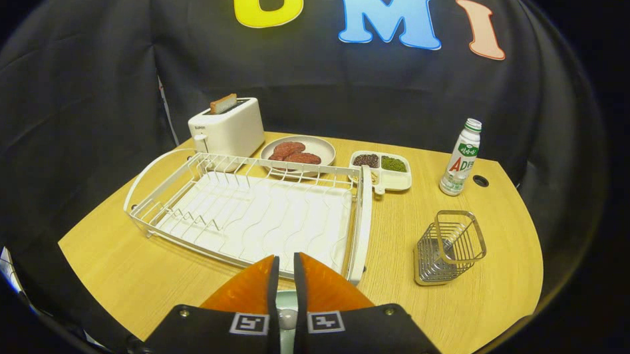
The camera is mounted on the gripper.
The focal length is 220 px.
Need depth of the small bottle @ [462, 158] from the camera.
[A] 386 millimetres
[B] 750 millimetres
A
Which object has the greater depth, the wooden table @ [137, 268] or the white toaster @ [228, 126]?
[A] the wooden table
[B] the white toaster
B
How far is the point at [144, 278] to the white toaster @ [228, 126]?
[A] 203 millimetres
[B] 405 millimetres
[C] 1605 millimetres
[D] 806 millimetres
B
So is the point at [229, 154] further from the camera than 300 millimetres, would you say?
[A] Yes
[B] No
A
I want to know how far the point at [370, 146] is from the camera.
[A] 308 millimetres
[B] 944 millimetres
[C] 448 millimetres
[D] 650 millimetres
D
